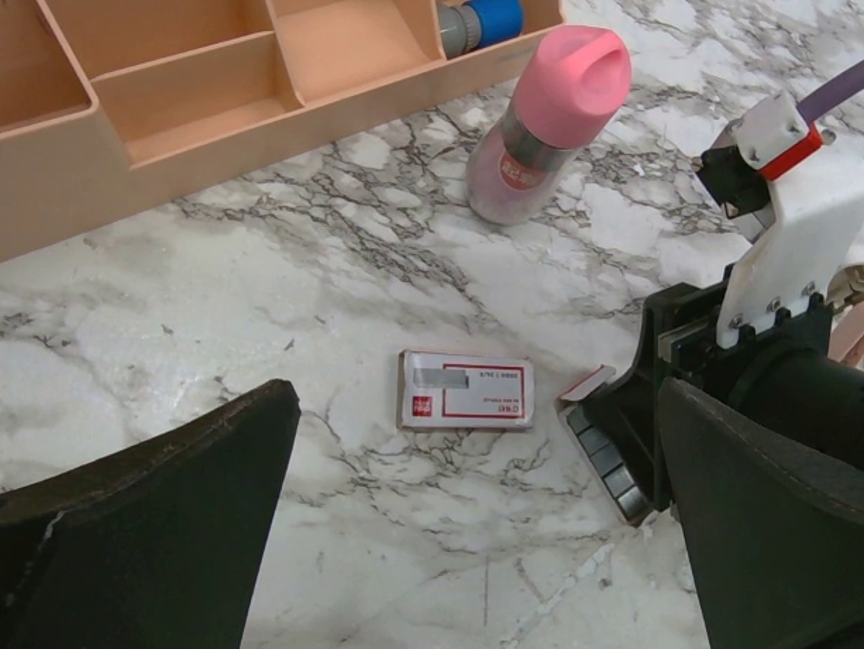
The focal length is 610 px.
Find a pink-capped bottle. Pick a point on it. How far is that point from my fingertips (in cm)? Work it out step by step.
Where the fingertips would meet: pixel (476, 395), depth ≈ 14.9 cm
Pink-capped bottle: pixel (572, 85), depth ≈ 23.5 cm
Forward = object depth − fingertip depth = 23.5 − 14.9 = 8.6 cm
Right of the fingertips ≈ 3.3 cm
Down from the fingertips ≈ -10.8 cm
Straight-line distance = √(forward² + right² + down²) = √(8.6² + 3.3² + (-10.8)²) = 14.2 cm
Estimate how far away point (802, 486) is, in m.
0.082
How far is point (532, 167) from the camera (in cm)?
28.8
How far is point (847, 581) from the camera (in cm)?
6.9
